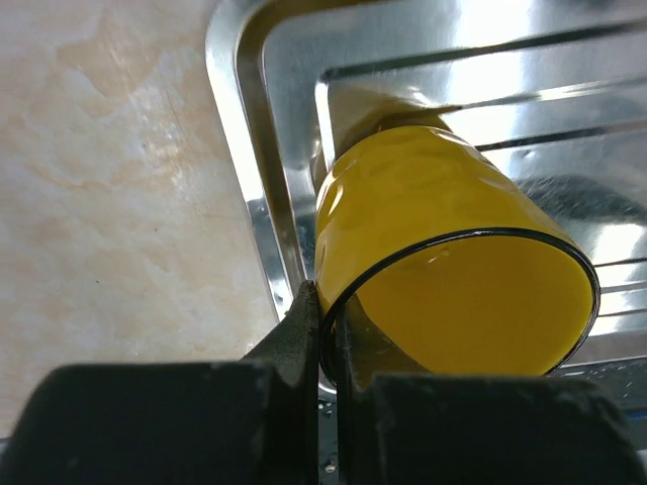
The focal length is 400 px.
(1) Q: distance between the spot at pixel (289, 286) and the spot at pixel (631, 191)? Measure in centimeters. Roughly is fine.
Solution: 19
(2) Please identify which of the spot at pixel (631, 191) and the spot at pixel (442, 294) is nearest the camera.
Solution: spot at pixel (442, 294)
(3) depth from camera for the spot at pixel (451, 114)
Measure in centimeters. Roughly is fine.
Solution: 18
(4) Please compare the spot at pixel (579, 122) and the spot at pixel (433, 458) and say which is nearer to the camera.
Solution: spot at pixel (433, 458)
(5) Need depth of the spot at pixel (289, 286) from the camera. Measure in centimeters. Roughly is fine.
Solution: 23
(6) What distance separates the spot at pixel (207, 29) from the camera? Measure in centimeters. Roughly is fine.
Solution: 16
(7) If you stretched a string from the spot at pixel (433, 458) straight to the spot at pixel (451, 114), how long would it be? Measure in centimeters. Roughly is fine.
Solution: 17
